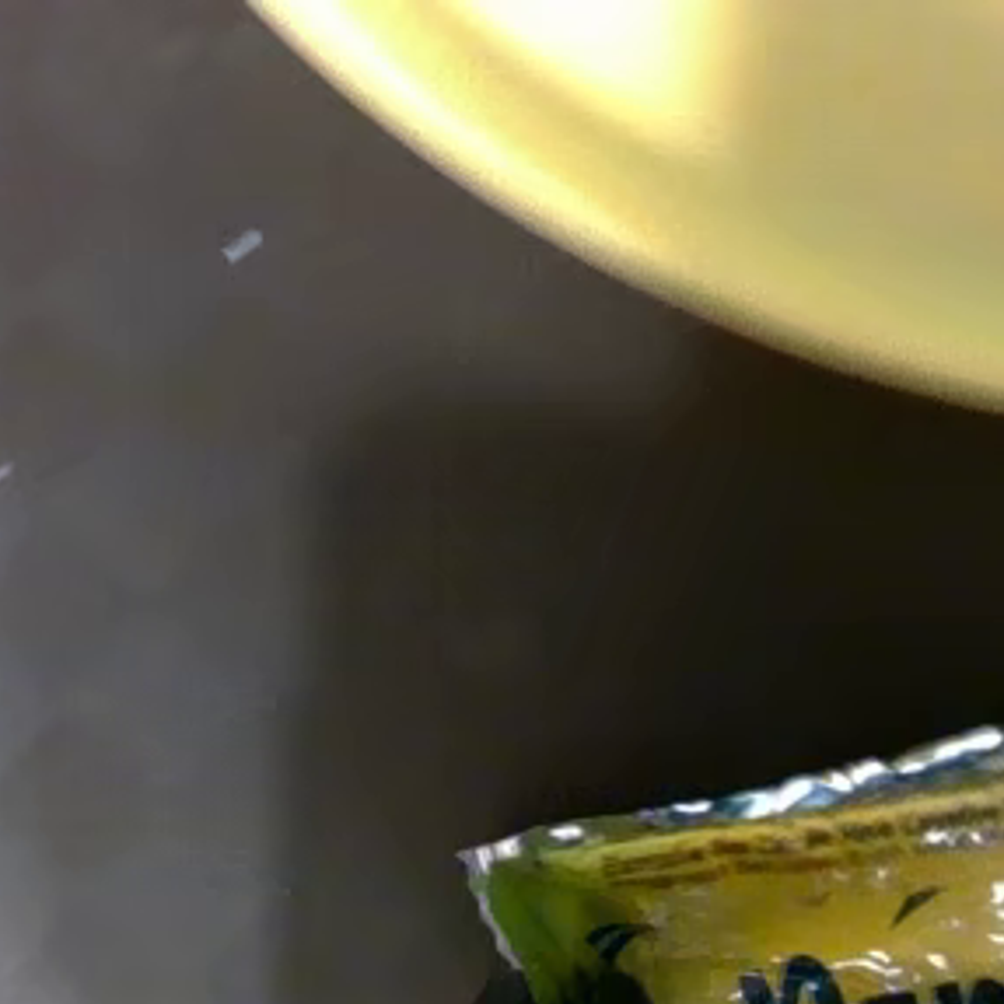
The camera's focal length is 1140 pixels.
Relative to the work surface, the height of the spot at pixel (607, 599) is 0.0 cm.
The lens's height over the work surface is 9.5 cm.
